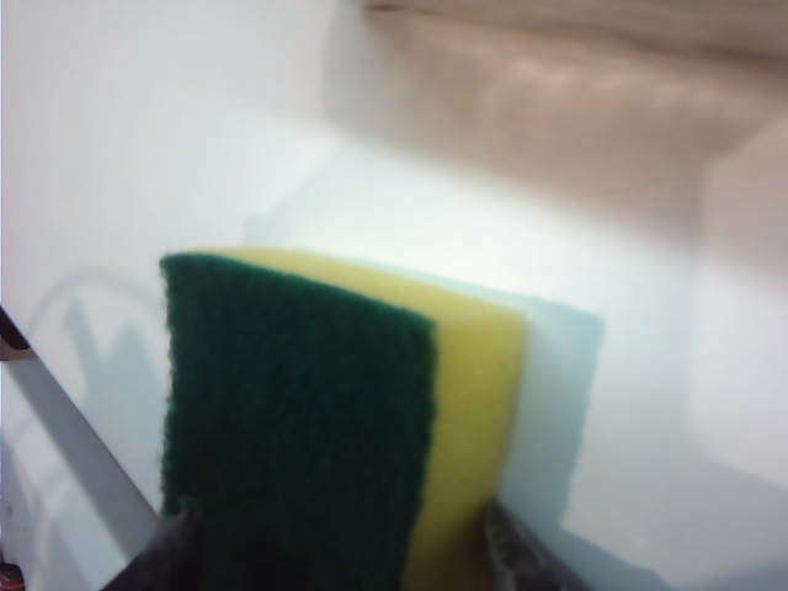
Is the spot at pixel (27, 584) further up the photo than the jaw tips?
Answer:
No.
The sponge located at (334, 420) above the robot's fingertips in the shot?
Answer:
Yes.
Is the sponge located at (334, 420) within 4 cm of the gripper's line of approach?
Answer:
Yes.
